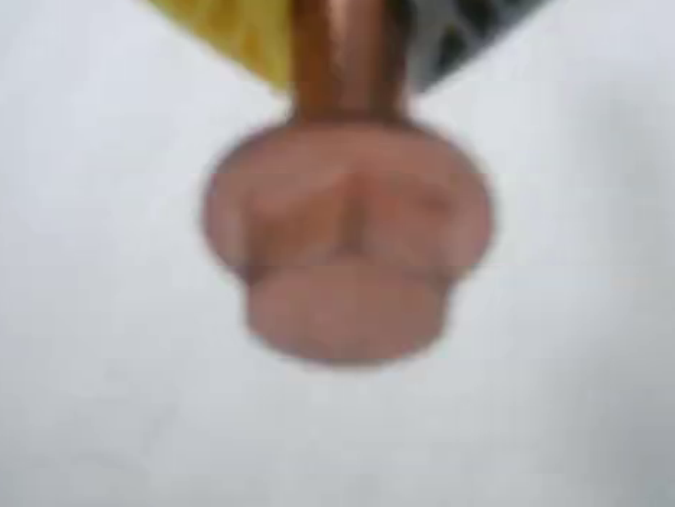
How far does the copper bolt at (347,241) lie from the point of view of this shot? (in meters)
about 0.060 meters
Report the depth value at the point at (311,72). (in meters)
about 0.076 meters
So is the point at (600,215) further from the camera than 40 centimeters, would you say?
no
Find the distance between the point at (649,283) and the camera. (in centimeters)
about 19.4 centimeters
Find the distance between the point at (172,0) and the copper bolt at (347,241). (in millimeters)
about 40 millimeters
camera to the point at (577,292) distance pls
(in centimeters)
about 19.3 centimeters
